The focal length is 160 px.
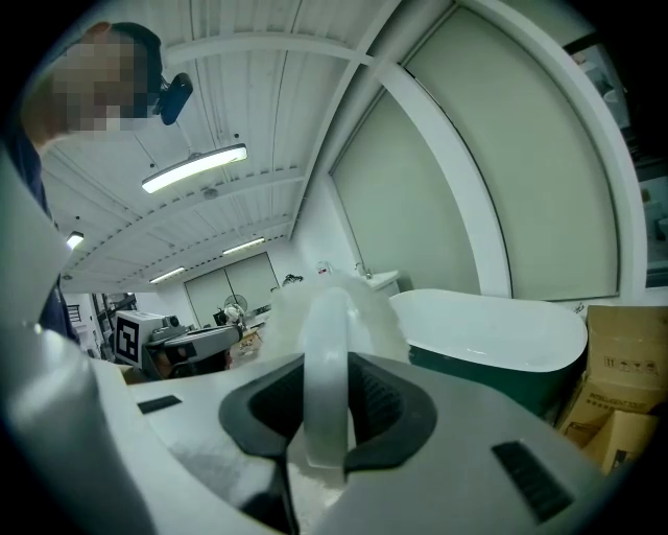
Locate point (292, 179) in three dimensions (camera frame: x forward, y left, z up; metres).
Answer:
(2.301, 0.652, 1.475)

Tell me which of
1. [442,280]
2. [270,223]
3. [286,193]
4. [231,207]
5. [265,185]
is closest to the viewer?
[442,280]

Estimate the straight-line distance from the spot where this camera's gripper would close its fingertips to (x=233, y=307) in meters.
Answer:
4.166

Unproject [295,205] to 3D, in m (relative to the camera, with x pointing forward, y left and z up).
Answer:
(3.315, 0.830, 1.451)

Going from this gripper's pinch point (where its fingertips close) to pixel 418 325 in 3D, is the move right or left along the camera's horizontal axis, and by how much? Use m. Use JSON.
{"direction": "right", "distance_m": 0.740}

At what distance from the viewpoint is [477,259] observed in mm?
855

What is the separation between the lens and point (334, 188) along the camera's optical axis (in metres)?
2.324

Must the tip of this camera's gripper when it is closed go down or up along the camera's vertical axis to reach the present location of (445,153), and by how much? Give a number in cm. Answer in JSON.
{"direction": "up", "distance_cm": 84.2}

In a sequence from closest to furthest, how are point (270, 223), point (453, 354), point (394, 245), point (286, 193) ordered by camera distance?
point (453, 354)
point (394, 245)
point (286, 193)
point (270, 223)

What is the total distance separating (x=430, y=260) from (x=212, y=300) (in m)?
5.557

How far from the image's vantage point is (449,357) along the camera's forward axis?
56.9 cm

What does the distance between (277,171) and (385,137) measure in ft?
5.657

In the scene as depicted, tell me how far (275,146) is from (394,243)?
1.974 m

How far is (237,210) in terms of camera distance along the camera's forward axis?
108.24 inches

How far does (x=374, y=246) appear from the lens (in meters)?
2.036

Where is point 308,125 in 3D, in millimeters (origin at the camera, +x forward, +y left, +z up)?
(1559, 310, 1815)

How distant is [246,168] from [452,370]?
2.918m

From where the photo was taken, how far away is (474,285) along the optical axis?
39.95 inches

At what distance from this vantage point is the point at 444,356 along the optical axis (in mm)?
590

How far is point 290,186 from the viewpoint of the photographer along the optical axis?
9.186ft

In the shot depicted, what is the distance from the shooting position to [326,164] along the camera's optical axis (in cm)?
207.4

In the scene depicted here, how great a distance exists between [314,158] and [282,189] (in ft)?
3.499

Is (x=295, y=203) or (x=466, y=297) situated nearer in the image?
(x=466, y=297)

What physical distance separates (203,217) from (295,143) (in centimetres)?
211.9

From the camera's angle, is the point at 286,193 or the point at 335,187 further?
the point at 286,193

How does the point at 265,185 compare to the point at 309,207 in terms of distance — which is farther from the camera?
the point at 309,207

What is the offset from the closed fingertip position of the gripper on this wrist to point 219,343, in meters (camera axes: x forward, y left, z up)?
(0.063, 0.142, -0.042)
